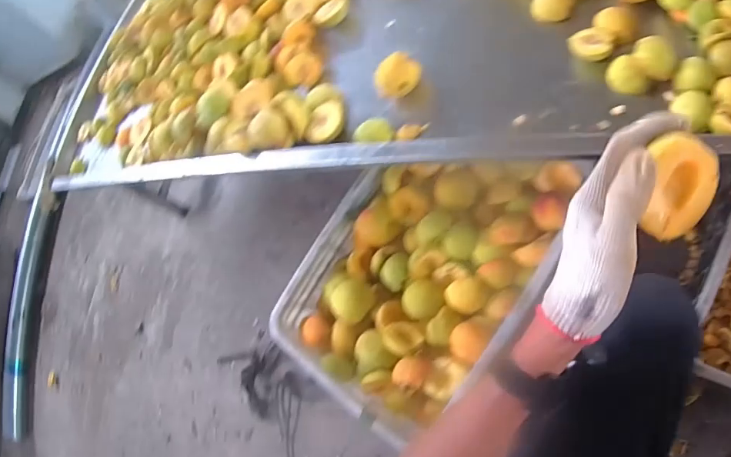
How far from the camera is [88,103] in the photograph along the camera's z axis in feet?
4.245

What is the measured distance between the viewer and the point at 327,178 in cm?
122.6

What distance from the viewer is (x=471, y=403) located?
0.337 metres

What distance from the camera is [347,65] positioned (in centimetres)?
80.7

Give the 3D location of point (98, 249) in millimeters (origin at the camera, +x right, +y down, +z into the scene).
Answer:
(-1121, 85, 1728)

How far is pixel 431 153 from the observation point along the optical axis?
651 mm

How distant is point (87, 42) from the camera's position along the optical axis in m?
2.394

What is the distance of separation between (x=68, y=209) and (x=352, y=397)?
1946mm

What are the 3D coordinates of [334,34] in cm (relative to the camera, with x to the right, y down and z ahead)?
(-7.5, -36.8, 85.8)

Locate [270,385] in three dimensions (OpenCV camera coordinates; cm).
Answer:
(-25.5, 38.5, 113.3)

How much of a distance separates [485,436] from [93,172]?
1.170 meters

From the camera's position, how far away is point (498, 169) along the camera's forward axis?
76.7 centimetres

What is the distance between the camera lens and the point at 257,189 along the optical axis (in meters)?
1.325

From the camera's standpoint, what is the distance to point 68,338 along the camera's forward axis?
1703mm
